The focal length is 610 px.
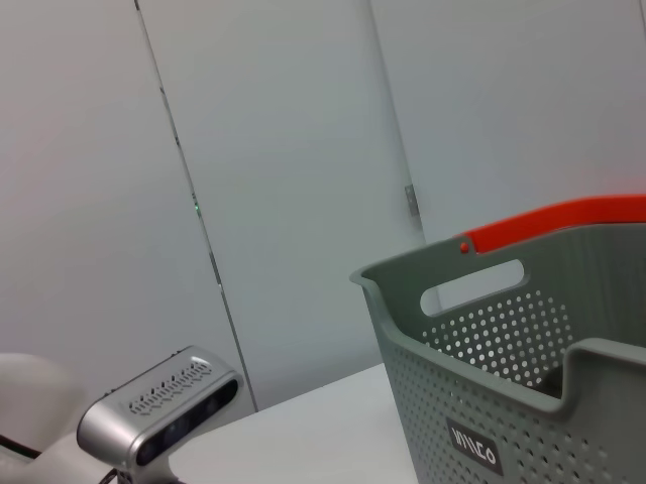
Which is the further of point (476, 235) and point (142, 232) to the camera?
point (142, 232)

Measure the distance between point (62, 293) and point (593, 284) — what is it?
63.6cm

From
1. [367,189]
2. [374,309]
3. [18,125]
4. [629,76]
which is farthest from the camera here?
[367,189]

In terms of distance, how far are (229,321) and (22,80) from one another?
0.404 metres

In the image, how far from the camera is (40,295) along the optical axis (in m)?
0.797

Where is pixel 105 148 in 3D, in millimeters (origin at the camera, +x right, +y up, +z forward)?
(-289, 123, 794)

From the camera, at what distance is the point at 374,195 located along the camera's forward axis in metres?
0.876

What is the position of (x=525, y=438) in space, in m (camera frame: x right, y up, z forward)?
(0.101, -0.100, 0.319)

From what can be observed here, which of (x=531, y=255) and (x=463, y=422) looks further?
(x=531, y=255)

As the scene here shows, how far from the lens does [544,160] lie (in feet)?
2.089

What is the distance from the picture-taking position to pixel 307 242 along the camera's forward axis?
86.5 centimetres

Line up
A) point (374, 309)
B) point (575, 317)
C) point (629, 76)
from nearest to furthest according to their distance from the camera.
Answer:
point (374, 309) < point (629, 76) < point (575, 317)

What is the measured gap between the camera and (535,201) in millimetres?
664

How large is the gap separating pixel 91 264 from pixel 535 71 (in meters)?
0.586

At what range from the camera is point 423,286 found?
1.808 ft

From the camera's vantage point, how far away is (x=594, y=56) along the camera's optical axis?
1.802 feet

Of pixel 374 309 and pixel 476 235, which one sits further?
pixel 476 235

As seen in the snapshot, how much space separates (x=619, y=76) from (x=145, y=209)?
57.6 centimetres

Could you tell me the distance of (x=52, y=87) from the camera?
0.773 m

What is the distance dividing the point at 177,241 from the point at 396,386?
44.2 centimetres

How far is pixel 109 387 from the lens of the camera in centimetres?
82.8

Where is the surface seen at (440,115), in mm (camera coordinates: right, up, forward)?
(140, 162, 771)

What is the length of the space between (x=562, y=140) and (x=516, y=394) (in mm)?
375
